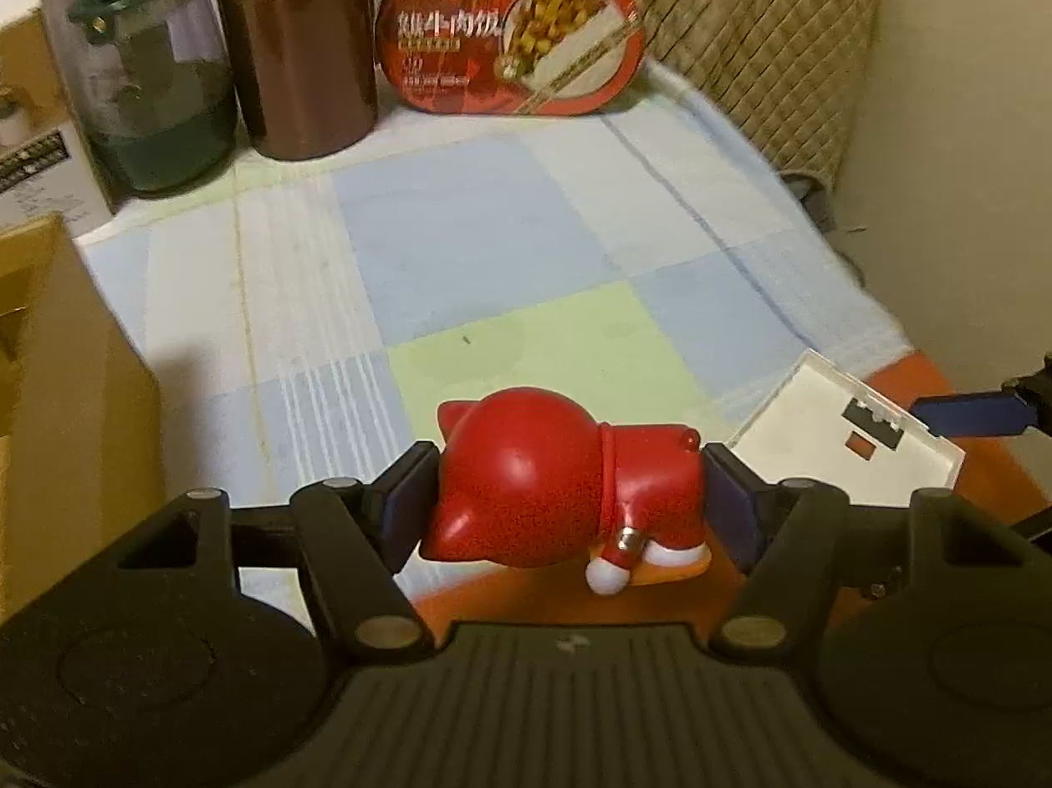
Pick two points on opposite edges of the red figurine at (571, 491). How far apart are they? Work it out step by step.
Physical span ≈ 3.5 cm
Opposite edges: (557, 562), (587, 413)
Span in pixels = √((587 - 557)² + (562 - 413)²) = 152 px
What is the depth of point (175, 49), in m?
0.344
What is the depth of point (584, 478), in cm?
13.3
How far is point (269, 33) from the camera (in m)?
0.369
